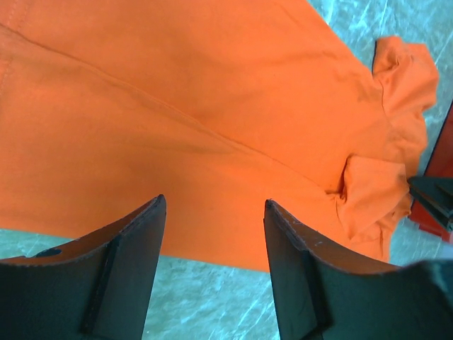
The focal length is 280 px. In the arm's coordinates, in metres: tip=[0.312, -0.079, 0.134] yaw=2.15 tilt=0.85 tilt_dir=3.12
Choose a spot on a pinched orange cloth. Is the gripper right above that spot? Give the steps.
Pinched orange cloth: at (221, 106)
Going straight down, the gripper lands at: (147, 167)
Offset right in the image ≈ 0.075 m
Offset up in the image ≈ 0.054 m
Image right, in the arm's axes = (cos(yaw), sin(yaw)) = (cos(2.15), sin(2.15)) = (-0.547, 0.837)
Image up, in the arm's axes = (-sin(yaw), cos(yaw)) = (-0.837, -0.547)
Move = offset right × image right + offset up × image up = 0.075 × (-0.547, 0.837) + 0.054 × (-0.837, -0.547) = (-0.086, 0.033) m
New position = tip + move = (0.312, -0.079) + (-0.086, 0.033) = (0.226, -0.046) m
Distance to move = √((-0.086)² + 0.033²) = 0.092 m
Lined up (within 0.02 m)? 0.092 ≥ 0.02, so no
